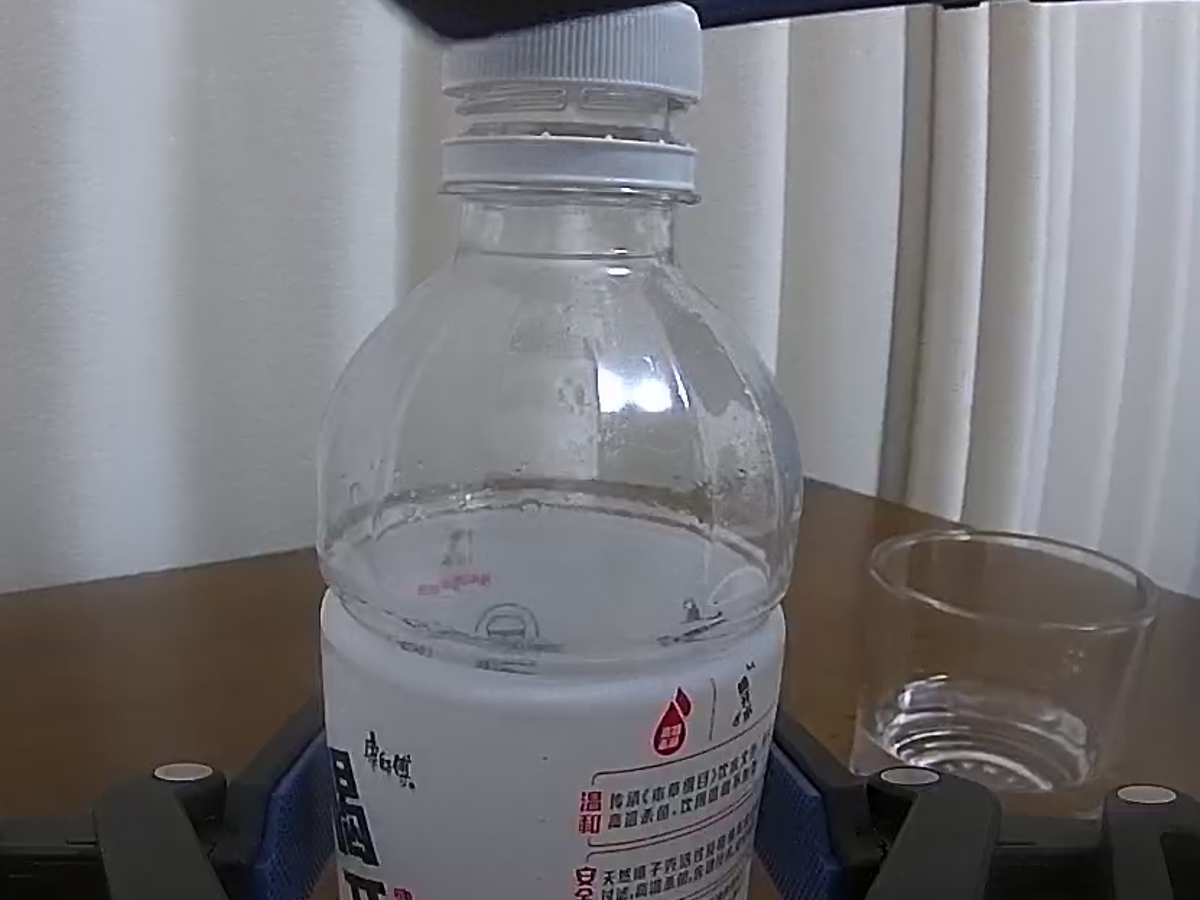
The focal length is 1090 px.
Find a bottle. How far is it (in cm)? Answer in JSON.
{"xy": [556, 457], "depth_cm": 11.0}
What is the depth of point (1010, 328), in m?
0.767
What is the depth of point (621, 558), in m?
0.110
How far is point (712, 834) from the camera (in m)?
0.123
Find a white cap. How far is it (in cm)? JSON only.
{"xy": [620, 52], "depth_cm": 10.5}
